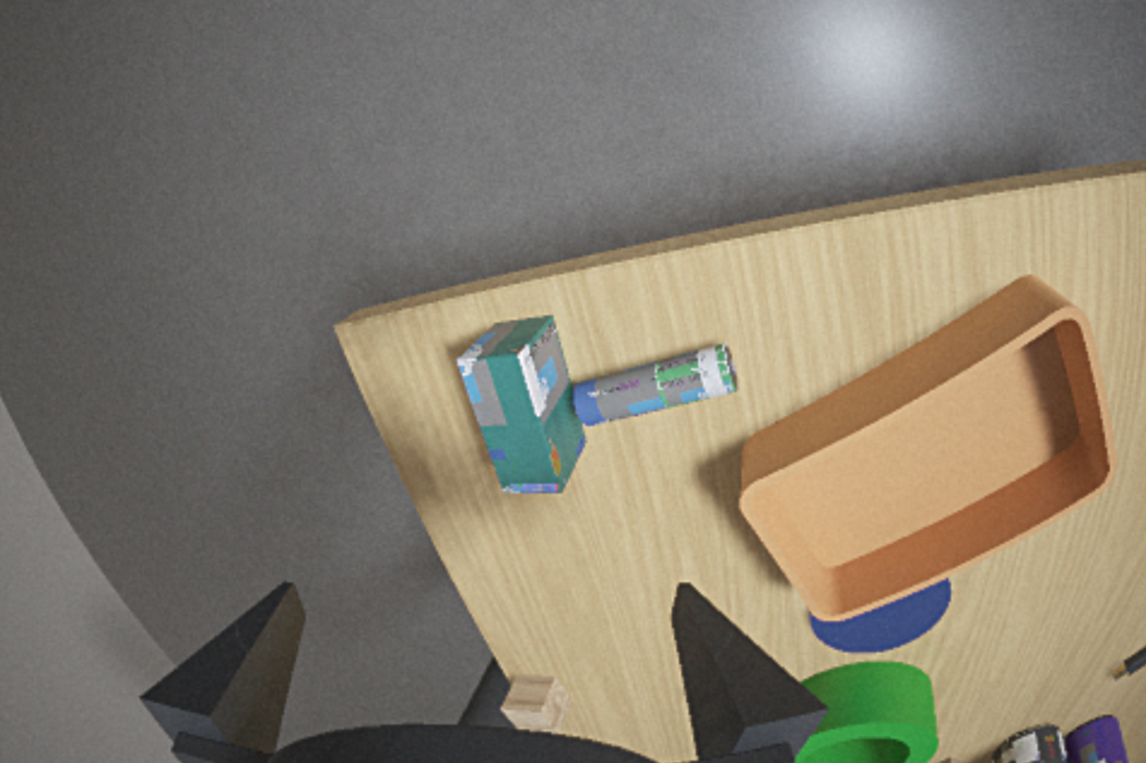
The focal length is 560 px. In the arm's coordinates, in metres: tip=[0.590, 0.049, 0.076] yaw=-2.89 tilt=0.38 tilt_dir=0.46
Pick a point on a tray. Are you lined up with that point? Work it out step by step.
Tray: pixel (937, 456)
Going straight down, the gripper lands at: (601, 383)
Gap right in the image ≈ 0.165 m
Gap up in the image ≈ -0.018 m
Image right, in the arm's axes = (cos(yaw), sin(yaw)) = (cos(-2.89), sin(-2.89)) = (-0.969, -0.249)
Image up, in the arm's axes = (-sin(yaw), cos(yaw)) = (0.249, -0.969)
Move = gap right × image right + gap up × image up = 0.165 × (-0.969, -0.249) + (-0.018) × (0.249, -0.969) = (-0.164, -0.024) m
New position = tip + move = (0.590, 0.049) + (-0.164, -0.024) = (0.426, 0.025) m
Distance to move = √((-0.164)² + (-0.024)²) = 0.166 m
Lined up (within 0.02 m)? 0.166 ≥ 0.02, so no
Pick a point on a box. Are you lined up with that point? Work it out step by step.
Box: pixel (526, 405)
Going straight down, the gripper lands at: (601, 383)
Gap right in the image ≈ -0.024 m
Gap up in the image ≈ 0.001 m
Image right, in the arm's axes = (cos(yaw), sin(yaw)) = (cos(-2.89), sin(-2.89)) = (-0.969, -0.249)
Image up, in the arm's axes = (-sin(yaw), cos(yaw)) = (0.249, -0.969)
Move = gap right × image right + gap up × image up = -0.024 × (-0.969, -0.249) + 0.001 × (0.249, -0.969) = (0.024, 0.005) m
New position = tip + move = (0.590, 0.049) + (0.024, 0.005) = (0.614, 0.054) m
Distance to move = √(0.024² + 0.005²) = 0.025 m
Lined up (within 0.02 m)? 0.025 ≥ 0.02, so no
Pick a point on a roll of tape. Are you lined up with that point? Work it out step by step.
Roll of tape: pixel (867, 711)
Going straight down, the gripper lands at: (601, 383)
Gap right in the image ≈ 0.191 m
Gap up in the image ≈ -0.183 m
Image right, in the arm's axes = (cos(yaw), sin(yaw)) = (cos(-2.89), sin(-2.89)) = (-0.969, -0.249)
Image up, in the arm's axes = (-sin(yaw), cos(yaw)) = (0.249, -0.969)
Move = gap right × image right + gap up × image up = 0.191 × (-0.969, -0.249) + (-0.183) × (0.249, -0.969) = (-0.231, 0.130) m
New position = tip + move = (0.590, 0.049) + (-0.231, 0.130) = (0.359, 0.179) m
Distance to move = √((-0.231)² + 0.130²) = 0.265 m
Lined up (within 0.02 m)? 0.265 ≥ 0.02, so no
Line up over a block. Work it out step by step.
Block: pixel (538, 704)
Going straight down, the gripper lands at: (601, 383)
Gap right in the image ≈ -0.021 m
Gap up in the image ≈ -0.274 m
Image right, in the arm's axes = (cos(yaw), sin(yaw)) = (cos(-2.89), sin(-2.89)) = (-0.969, -0.249)
Image up, in the arm's axes = (-sin(yaw), cos(yaw)) = (0.249, -0.969)
Move = gap right × image right + gap up × image up = -0.021 × (-0.969, -0.249) + (-0.274) × (0.249, -0.969) = (-0.048, 0.271) m
New position = tip + move = (0.590, 0.049) + (-0.048, 0.271) = (0.542, 0.320) m
Distance to move = √((-0.048)² + 0.271²) = 0.275 m
Lined up to begin with (within 0.02 m)? 0.275 ≥ 0.02, so no
